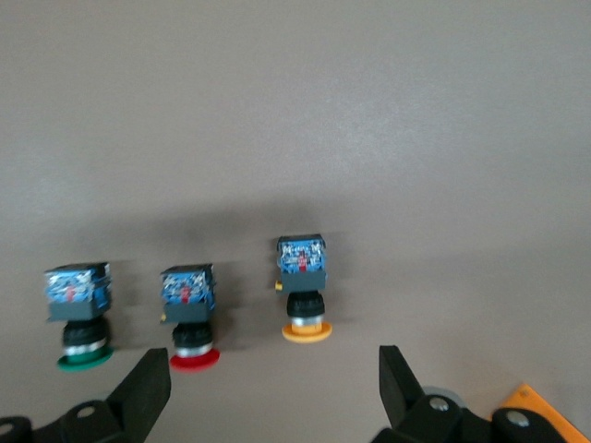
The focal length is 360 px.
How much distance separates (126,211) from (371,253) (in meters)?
0.203

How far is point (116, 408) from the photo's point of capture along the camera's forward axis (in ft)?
0.368

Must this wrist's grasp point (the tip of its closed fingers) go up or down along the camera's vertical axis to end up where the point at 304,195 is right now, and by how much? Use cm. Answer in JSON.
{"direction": "up", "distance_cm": 8.2}

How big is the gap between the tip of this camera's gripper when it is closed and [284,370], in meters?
0.159

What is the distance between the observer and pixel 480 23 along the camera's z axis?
0.266 m

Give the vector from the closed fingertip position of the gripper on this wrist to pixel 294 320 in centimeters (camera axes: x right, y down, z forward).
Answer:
(0.8, 1.4, 10.7)

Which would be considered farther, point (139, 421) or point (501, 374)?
point (501, 374)

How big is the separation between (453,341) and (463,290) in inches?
1.81

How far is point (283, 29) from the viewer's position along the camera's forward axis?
26.9 centimetres

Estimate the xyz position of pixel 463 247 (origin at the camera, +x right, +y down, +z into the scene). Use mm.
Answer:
(135, 20, 291)

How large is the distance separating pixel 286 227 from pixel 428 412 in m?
0.202

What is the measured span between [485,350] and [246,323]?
20.5cm

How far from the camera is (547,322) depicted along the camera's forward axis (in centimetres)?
29.8

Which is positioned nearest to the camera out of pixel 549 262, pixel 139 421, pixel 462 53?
pixel 139 421

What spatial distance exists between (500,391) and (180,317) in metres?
0.278

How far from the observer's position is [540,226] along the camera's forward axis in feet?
0.943

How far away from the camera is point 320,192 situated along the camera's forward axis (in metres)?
0.286

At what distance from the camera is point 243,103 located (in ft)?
0.909

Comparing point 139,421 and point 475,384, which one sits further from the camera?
point 475,384

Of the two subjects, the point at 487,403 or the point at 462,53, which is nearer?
the point at 462,53

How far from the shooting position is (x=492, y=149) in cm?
28.0

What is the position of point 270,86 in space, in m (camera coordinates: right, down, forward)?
(-0.021, -0.105, 0.275)

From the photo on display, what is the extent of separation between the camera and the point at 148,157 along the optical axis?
28.4 centimetres

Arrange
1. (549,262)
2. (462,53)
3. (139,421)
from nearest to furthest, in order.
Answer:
(139,421), (462,53), (549,262)

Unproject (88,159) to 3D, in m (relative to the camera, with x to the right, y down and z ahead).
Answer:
(-0.168, -0.051, 0.285)

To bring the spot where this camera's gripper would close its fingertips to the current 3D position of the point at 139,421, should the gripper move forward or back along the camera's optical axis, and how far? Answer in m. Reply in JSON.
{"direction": "back", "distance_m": 0.043}

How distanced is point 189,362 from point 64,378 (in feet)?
0.421
